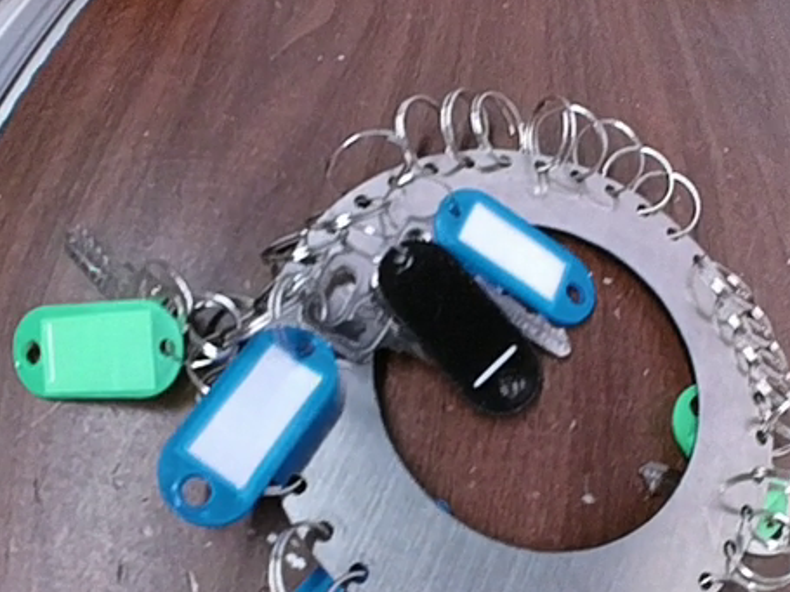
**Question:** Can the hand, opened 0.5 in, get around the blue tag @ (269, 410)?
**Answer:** no

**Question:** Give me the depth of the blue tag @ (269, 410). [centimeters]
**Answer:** About 11.8 cm.

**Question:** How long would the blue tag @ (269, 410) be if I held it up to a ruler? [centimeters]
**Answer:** Probably 4.7 cm.

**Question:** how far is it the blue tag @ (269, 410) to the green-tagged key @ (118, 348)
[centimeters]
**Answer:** Around 4.0 cm, point to point.

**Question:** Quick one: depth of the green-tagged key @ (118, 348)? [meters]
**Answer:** The green-tagged key @ (118, 348) sits about 0.123 m away.

